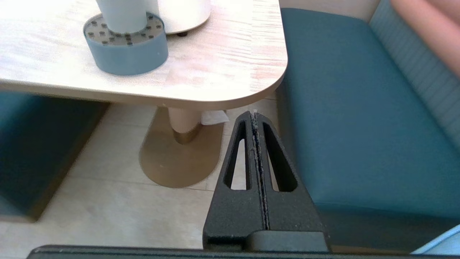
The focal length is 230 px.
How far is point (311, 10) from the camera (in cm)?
130.1
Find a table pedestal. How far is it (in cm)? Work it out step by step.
Pixel: (178, 164)
Edge pixels: (143, 143), (219, 154)
Size in pixels = sqrt((219 - 143)**2 + (154 - 143)**2) = 77 px
Real size ~ 38.7 cm
Distance from the camera = focal length * real size / size in pixels = 230 * 38.7 / 77 = 115.6 cm
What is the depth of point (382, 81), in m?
0.91
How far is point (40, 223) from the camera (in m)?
0.89
